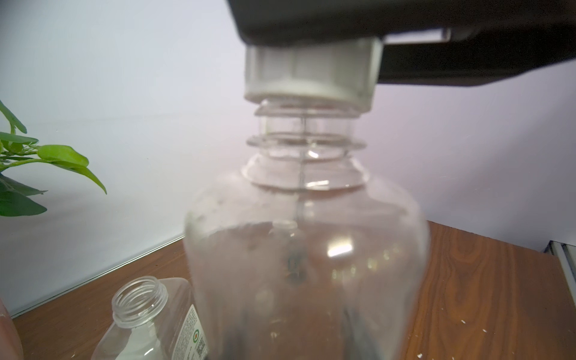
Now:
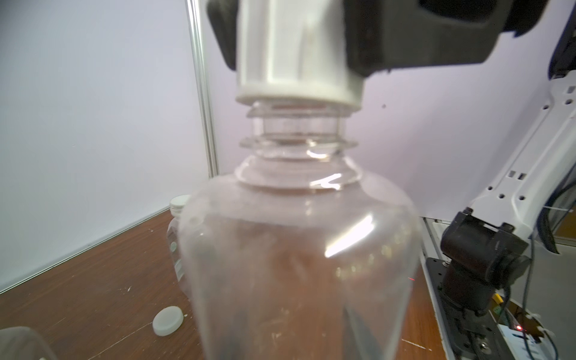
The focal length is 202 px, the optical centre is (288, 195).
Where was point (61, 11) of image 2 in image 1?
[217, 39]
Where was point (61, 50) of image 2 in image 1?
[213, 68]
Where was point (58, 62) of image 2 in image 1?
[210, 78]
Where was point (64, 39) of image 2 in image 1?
[216, 60]
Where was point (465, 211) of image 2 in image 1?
moved
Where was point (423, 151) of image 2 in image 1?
out of view
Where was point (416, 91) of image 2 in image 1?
out of view
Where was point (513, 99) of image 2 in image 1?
out of view
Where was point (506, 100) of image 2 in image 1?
out of view
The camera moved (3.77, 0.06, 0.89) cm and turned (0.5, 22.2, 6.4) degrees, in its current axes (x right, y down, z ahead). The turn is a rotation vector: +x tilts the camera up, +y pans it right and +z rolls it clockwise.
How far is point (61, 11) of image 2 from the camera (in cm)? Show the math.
Match in image 1: (217, 39)
Lens distortion: small, but non-square pixels can throw off triangulation
Estimated depth ≈ 38.1 cm
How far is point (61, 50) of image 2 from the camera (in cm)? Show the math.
Match in image 1: (213, 68)
Lens distortion: small, but non-square pixels can throw off triangulation
Estimated depth ≈ 38.8 cm
